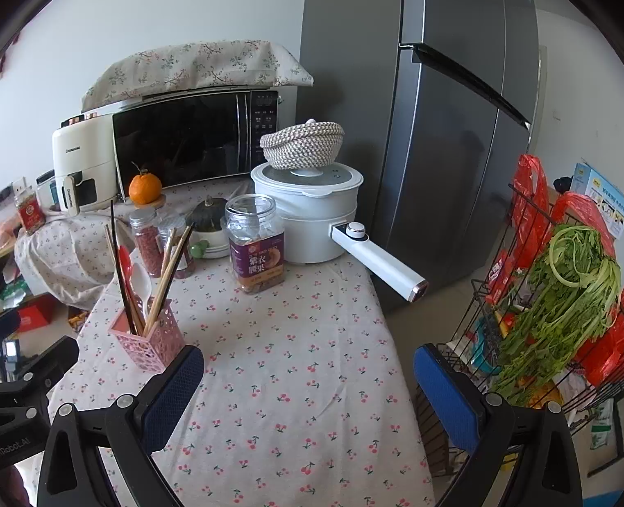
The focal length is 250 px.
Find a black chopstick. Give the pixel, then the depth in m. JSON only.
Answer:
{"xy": [119, 269], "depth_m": 0.275}

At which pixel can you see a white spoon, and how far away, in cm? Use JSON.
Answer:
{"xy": [141, 281], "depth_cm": 29.3}

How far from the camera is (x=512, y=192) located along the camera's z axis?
2.809ft

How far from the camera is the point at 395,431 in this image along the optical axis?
253 mm

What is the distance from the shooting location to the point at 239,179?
0.711 metres

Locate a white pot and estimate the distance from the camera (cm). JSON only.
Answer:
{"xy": [309, 210], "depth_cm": 45.1}

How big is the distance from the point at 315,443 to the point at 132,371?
294 mm

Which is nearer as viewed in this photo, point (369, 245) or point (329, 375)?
point (329, 375)

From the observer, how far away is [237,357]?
0.344 m

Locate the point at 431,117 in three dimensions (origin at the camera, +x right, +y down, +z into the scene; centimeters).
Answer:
(26.1, -30.5, 45.5)

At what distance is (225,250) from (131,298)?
0.828 feet

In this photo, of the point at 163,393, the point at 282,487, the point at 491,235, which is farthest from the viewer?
the point at 491,235

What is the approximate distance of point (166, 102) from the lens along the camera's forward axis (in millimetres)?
460

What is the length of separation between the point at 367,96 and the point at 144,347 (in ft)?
2.247

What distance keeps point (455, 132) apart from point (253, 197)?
1.689ft

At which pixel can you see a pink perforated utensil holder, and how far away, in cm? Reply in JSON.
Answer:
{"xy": [148, 342], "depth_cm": 23.8}

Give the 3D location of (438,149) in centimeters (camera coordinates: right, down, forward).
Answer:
(30.0, -25.5, 51.4)

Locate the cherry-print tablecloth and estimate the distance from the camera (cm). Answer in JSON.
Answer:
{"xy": [300, 354], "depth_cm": 35.8}

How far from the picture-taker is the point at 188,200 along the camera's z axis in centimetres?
65.5

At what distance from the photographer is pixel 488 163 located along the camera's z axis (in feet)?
2.133

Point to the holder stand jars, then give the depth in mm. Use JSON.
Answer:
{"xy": [255, 242], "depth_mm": 402}

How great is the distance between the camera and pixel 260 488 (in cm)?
18.5

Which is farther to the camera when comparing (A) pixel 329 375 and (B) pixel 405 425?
(A) pixel 329 375
